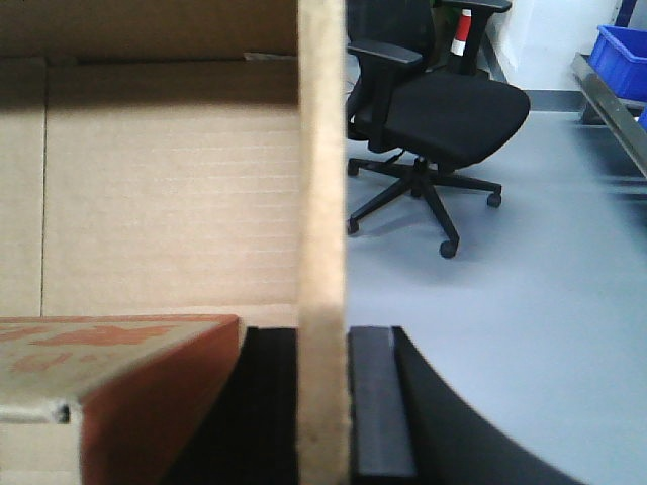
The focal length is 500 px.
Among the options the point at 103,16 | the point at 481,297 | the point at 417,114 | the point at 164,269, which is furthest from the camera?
the point at 481,297

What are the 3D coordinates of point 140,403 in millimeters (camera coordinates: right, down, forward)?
(-60, 58, 166)

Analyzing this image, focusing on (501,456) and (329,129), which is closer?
(501,456)

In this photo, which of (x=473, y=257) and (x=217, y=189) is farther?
(x=473, y=257)

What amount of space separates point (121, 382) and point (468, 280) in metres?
1.056

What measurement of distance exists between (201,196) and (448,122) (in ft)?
3.652

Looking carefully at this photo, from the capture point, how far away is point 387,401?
0.260ft

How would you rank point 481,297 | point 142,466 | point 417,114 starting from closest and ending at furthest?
point 142,466, point 417,114, point 481,297

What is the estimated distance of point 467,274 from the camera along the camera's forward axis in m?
1.082

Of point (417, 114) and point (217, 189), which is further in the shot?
point (417, 114)

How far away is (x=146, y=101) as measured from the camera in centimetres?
27.2

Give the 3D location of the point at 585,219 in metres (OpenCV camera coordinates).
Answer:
(0.564, -0.015, 1.086)

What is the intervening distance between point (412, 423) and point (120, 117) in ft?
0.815

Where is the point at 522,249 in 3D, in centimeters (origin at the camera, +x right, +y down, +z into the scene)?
(43.7, 5.0, 110.8)

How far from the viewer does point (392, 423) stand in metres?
0.074

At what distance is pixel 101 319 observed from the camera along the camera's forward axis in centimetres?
24.6

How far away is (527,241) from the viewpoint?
1.086 metres

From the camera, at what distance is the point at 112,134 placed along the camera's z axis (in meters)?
0.270

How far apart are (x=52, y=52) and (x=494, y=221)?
1270mm

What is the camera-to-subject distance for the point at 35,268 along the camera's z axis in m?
0.268

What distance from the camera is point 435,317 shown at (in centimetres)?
148.7

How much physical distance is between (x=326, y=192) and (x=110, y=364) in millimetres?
120

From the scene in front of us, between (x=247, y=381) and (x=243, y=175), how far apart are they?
0.190m
